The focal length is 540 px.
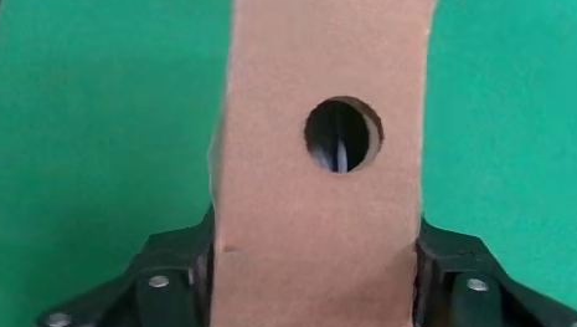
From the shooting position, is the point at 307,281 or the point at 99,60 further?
the point at 99,60

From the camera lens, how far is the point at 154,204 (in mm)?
402

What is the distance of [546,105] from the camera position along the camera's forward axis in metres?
0.430

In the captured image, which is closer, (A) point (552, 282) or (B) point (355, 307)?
(B) point (355, 307)

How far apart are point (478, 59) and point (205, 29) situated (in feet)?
0.703

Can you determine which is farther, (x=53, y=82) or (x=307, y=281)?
(x=53, y=82)

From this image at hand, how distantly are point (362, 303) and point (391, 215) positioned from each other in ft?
0.074

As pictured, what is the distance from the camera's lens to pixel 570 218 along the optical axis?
418 millimetres

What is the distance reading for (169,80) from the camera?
1.355 feet

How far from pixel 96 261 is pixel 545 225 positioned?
34.3cm

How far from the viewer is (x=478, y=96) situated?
0.431 m

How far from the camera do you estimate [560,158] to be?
0.425 meters

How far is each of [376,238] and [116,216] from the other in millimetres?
308

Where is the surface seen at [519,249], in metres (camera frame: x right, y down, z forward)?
(0.177, 0.066, 0.413)

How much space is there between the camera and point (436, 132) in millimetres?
423

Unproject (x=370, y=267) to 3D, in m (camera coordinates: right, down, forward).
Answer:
(0.020, 0.026, 0.131)

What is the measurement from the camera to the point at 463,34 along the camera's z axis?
17.16 inches

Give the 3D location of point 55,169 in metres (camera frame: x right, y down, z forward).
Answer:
(-0.175, 0.005, 0.402)

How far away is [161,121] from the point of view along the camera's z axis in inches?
16.10

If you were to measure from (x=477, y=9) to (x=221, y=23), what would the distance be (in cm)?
20.2

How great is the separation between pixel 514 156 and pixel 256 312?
0.352 metres
